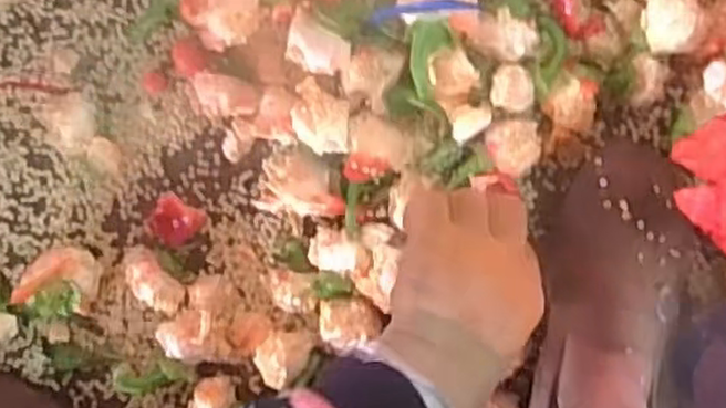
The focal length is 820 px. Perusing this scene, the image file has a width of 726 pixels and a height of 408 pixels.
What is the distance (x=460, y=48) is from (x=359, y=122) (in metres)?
0.080

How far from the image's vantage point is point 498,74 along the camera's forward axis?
1.677 feet

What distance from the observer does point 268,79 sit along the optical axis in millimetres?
544

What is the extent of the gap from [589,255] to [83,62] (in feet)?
1.174

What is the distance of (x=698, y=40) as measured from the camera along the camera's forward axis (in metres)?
0.485

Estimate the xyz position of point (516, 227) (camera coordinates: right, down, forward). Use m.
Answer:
(0.090, 0.013, 0.487)

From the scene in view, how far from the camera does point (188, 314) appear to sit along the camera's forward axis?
566 millimetres

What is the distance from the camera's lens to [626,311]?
499 millimetres

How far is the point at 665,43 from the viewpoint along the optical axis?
19.29 inches

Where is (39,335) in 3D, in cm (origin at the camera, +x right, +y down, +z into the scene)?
(-23.4, 9.4, 59.3)

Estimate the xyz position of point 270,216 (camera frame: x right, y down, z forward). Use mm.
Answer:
(-64, 8, 568)

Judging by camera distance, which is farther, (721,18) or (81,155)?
(81,155)

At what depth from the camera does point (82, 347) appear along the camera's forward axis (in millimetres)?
593

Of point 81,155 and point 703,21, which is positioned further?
point 81,155

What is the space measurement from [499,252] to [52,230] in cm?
31.8

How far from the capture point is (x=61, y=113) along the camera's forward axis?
1.817ft

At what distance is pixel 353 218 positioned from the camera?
0.534 meters

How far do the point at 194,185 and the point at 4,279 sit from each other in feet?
0.493

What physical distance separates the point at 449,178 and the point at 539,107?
0.241 feet

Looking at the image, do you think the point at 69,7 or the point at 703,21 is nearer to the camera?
the point at 703,21

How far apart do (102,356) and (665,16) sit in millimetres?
445
